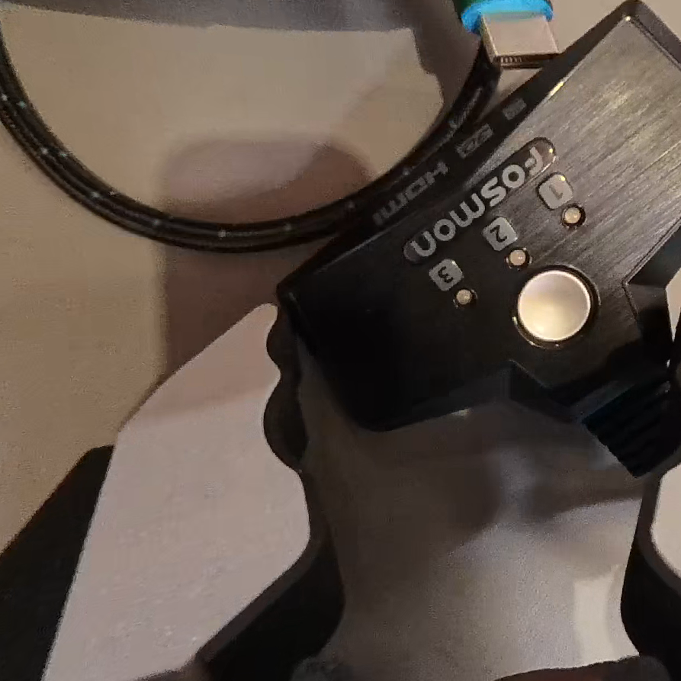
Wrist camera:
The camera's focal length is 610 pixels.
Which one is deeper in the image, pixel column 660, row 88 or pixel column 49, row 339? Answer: pixel column 49, row 339
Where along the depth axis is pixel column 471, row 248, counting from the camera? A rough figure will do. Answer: 11 cm
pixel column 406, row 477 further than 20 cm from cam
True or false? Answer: false
